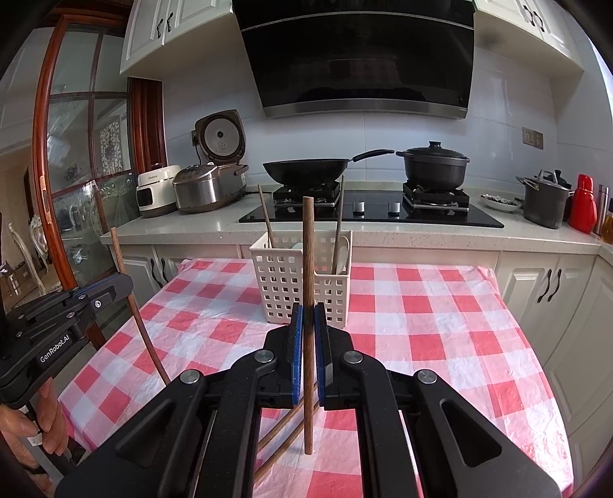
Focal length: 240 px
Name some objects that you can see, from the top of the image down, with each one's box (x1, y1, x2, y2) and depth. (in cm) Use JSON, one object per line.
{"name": "silver rice cooker", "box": [172, 110, 248, 213], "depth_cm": 99.1}
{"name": "black cooking pot", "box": [396, 141, 470, 190], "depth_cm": 62.5}
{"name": "black wok", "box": [263, 149, 395, 189], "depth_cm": 72.4}
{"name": "white kitchen appliance", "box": [136, 165, 181, 218], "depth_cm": 89.6}
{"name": "black gas stove", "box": [239, 182, 504, 228], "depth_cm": 68.6}
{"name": "white plate", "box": [481, 194, 520, 213], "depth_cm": 65.9}
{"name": "white plastic basket", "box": [250, 231, 352, 328], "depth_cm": 35.3}

